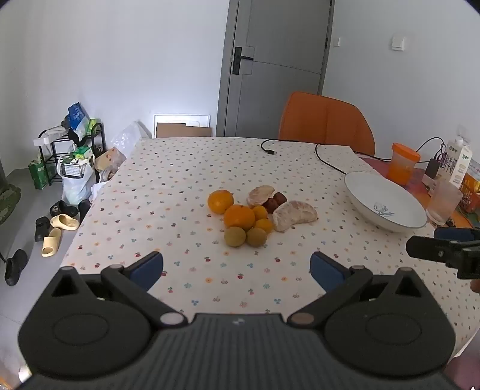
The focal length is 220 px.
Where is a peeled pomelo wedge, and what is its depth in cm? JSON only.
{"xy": [293, 215], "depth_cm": 34.1}
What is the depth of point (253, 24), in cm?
132.6
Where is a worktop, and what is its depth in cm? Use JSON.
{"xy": [180, 186], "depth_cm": 39.8}
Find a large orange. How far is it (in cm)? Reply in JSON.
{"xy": [238, 217], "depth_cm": 29.8}
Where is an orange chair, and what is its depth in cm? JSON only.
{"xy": [326, 121], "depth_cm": 88.3}
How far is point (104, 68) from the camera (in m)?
1.322
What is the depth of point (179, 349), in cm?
4.7
